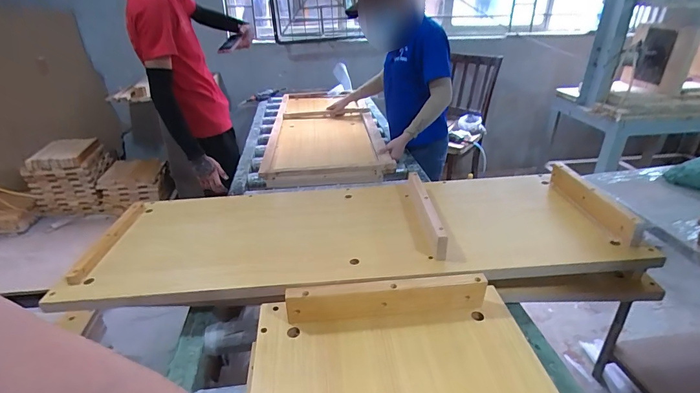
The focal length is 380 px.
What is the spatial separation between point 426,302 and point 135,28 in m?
1.088

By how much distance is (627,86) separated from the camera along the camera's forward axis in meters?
2.172

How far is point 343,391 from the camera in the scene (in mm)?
514

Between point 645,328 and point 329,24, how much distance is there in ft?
7.391

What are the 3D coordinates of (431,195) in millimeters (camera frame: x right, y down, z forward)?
(223, -3, 1048)

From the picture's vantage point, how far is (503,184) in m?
1.023

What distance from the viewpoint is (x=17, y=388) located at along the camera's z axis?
23.8cm

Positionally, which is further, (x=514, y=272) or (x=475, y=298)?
(x=514, y=272)

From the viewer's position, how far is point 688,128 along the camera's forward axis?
219.0 cm

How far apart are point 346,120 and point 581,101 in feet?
5.256

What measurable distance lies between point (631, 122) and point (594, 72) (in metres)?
0.376

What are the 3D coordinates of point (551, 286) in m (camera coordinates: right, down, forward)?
(0.432, 0.192, 0.823)

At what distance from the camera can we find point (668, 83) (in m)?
2.100

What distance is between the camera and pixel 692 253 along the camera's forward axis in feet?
3.358

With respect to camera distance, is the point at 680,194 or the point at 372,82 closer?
the point at 680,194

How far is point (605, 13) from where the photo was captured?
7.242ft

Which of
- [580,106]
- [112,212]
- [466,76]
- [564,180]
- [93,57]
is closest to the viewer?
[564,180]

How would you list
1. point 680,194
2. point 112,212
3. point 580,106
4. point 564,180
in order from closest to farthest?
point 564,180, point 680,194, point 112,212, point 580,106

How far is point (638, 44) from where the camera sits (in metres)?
2.206

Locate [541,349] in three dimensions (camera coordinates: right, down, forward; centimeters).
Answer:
(35.8, 28.7, 72.0)

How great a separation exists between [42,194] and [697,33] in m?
3.508

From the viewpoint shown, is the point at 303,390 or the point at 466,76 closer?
the point at 303,390

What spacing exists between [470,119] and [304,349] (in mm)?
2281
